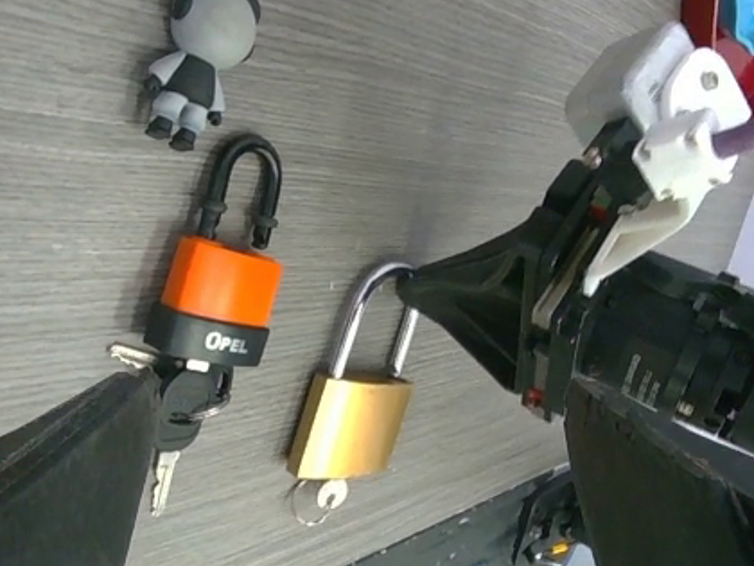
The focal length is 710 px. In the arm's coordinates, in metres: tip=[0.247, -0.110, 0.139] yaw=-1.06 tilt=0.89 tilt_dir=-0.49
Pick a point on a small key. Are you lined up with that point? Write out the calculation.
Small key: at (320, 498)
Going straight down, the gripper lands at: (81, 237)
Gap right in the image ≈ 0.098 m
Gap up in the image ≈ -0.171 m
Image right, in the arm's axes = (cos(yaw), sin(yaw)) = (cos(-1.06), sin(-1.06)) = (0.489, -0.872)
Image up, in the arm's axes = (-sin(yaw), cos(yaw)) = (0.872, 0.489)
Move = gap right × image right + gap up × image up = 0.098 × (0.489, -0.872) + (-0.171) × (0.872, 0.489) = (-0.101, -0.169) m
Goal = tip + move = (0.247, -0.110) + (-0.101, -0.169) = (0.146, -0.279) m
Length of the move = √((-0.101)² + (-0.169)²) = 0.197 m
Lined up (within 0.02 m)? 0.197 ≥ 0.02, so no
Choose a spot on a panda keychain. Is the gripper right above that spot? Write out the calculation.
Panda keychain: at (198, 56)
Going straight down, the gripper lands at: (81, 237)
Gap right in the image ≈ 0.042 m
Gap up in the image ≈ 0.054 m
Image right, in the arm's axes = (cos(yaw), sin(yaw)) = (cos(-1.06), sin(-1.06)) = (0.489, -0.872)
Image up, in the arm's axes = (-sin(yaw), cos(yaw)) = (0.872, 0.489)
Move = gap right × image right + gap up × image up = 0.042 × (0.489, -0.872) + 0.054 × (0.872, 0.489) = (0.068, -0.010) m
Goal = tip + move = (0.247, -0.110) + (0.068, -0.010) = (0.315, -0.120) m
Length of the move = √(0.068² + (-0.010)²) = 0.069 m
Lined up (within 0.02 m)? 0.069 ≥ 0.02, so no
